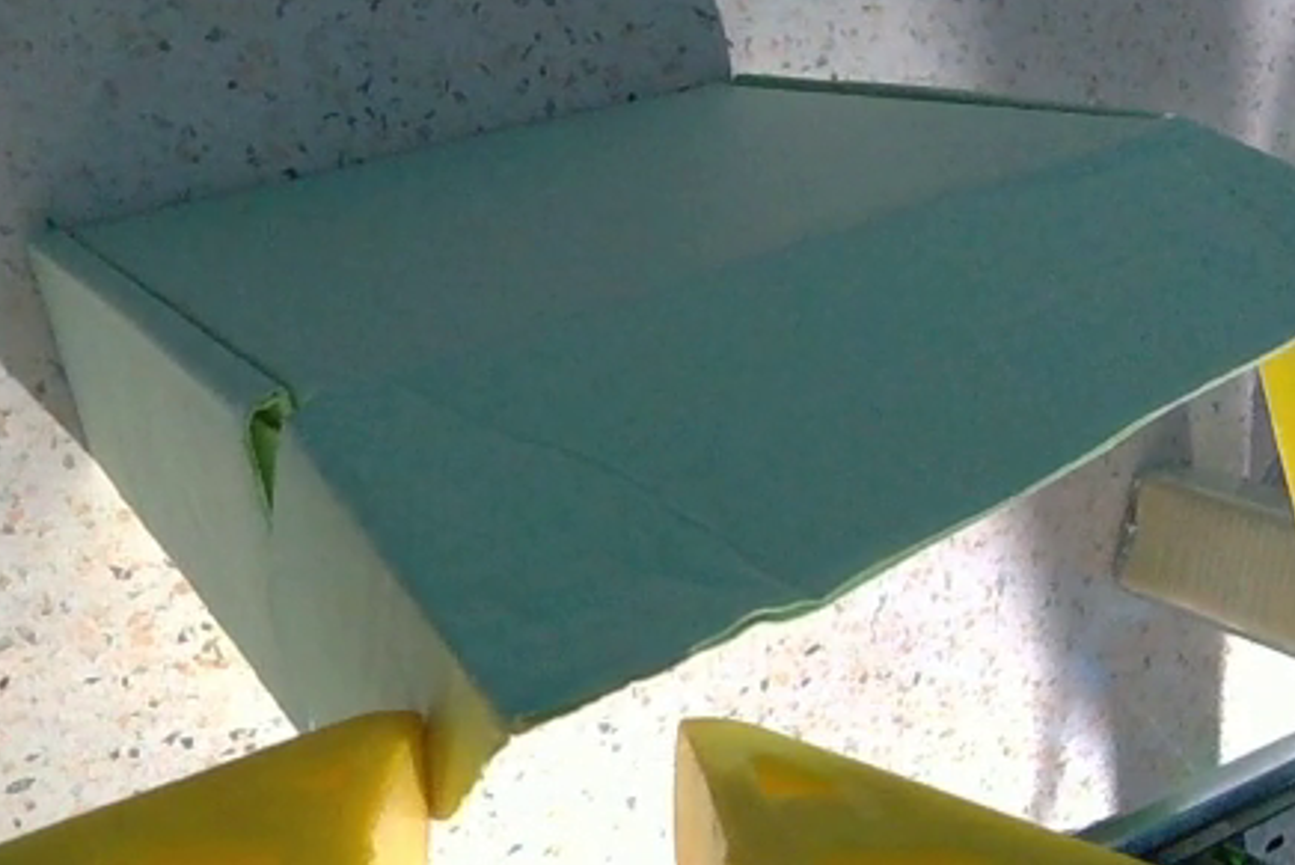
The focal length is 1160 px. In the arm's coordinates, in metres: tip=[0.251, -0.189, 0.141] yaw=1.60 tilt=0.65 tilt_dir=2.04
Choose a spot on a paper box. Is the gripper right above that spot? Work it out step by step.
Paper box: at (491, 420)
Going straight down, the gripper lands at: (123, 420)
Offset right in the image ≈ 0.006 m
Offset up in the image ≈ 0.025 m
Image right, in the arm's axes = (cos(yaw), sin(yaw)) = (cos(1.60), sin(1.60)) = (-0.029, 1.000)
Image up, in the arm's axes = (-sin(yaw), cos(yaw)) = (-1.000, -0.029)
Move = offset right × image right + offset up × image up = 0.006 × (-0.029, 1.000) + 0.025 × (-1.000, -0.029) = (-0.025, 0.005) m
New position = tip + move = (0.251, -0.189) + (-0.025, 0.005) = (0.226, -0.184) m
Distance to move = √((-0.025)² + 0.005²) = 0.025 m
Lined up (within 0.02 m)? 0.025 ≥ 0.02, so no
